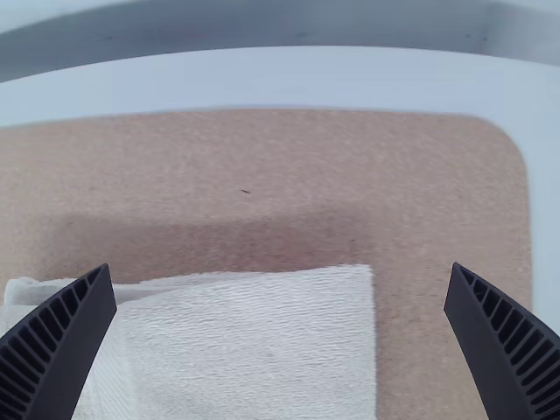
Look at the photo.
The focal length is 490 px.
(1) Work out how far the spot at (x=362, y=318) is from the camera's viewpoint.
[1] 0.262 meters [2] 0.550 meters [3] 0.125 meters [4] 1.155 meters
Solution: [1] 0.262 meters
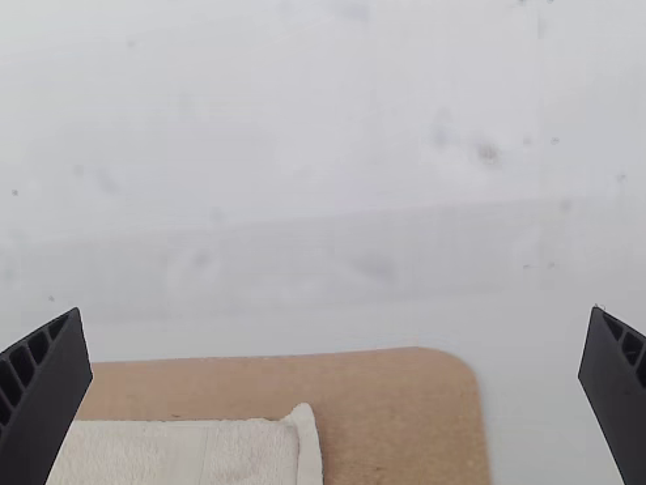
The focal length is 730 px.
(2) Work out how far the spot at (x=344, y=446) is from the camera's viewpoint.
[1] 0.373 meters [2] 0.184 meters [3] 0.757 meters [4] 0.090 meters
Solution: [1] 0.373 meters
